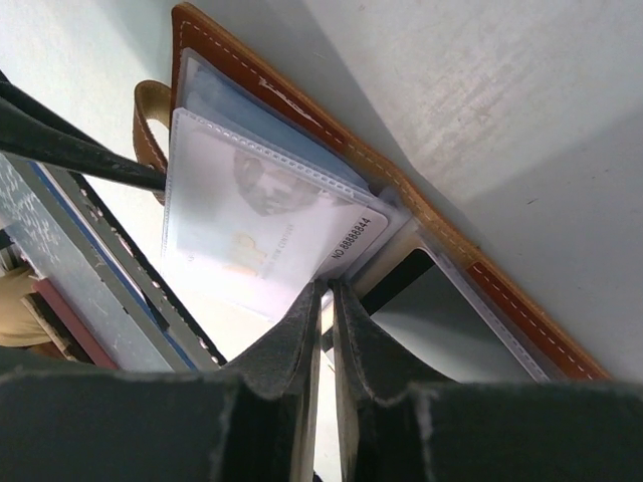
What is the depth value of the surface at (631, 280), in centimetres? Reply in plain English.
About 8.4 cm from the camera.
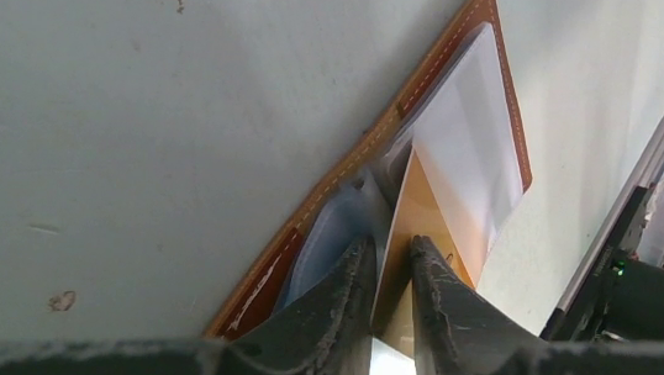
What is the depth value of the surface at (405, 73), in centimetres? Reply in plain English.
About 15.0 cm from the camera.
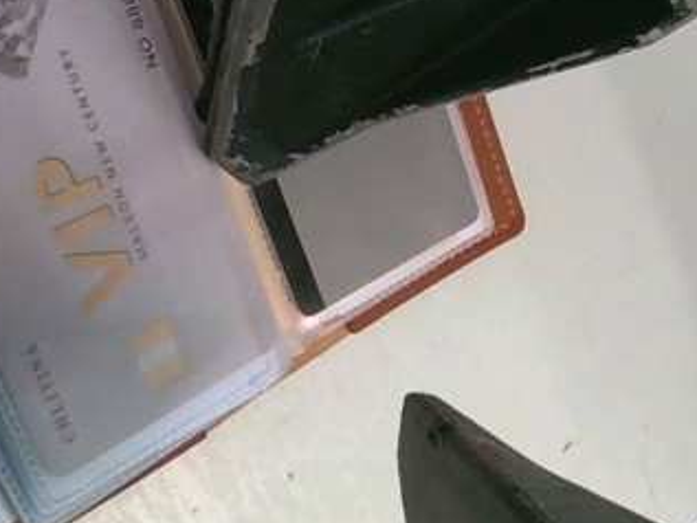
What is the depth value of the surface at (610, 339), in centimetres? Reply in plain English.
About 27.3 cm from the camera.
